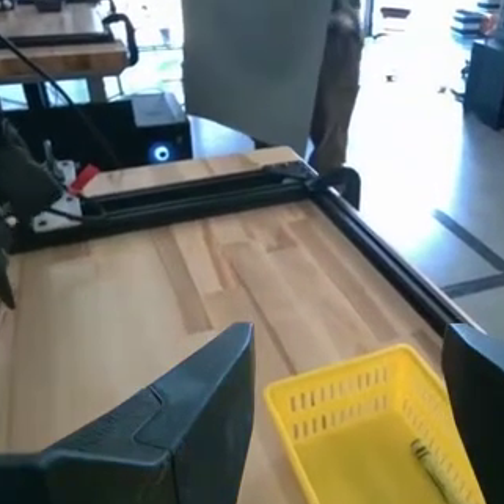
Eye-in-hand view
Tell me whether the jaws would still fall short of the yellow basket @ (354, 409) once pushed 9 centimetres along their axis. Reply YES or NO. YES
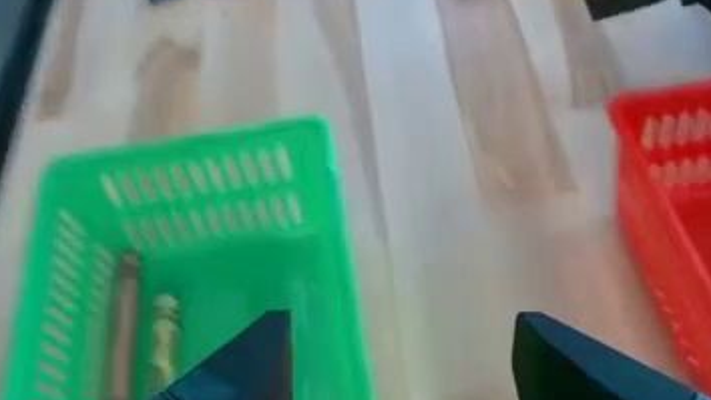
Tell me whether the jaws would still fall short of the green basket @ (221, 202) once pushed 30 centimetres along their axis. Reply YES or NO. NO
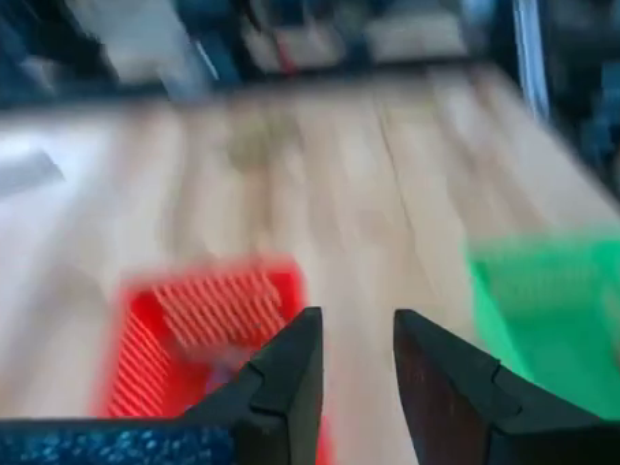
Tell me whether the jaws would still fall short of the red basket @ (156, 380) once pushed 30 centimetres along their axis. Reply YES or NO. NO
